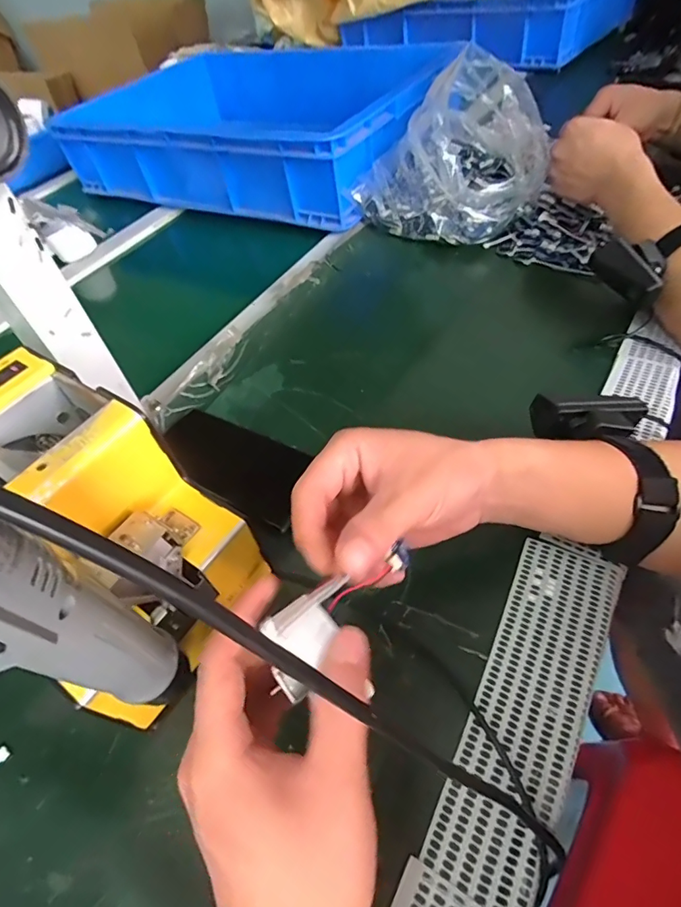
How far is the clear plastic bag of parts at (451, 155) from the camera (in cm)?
63.1
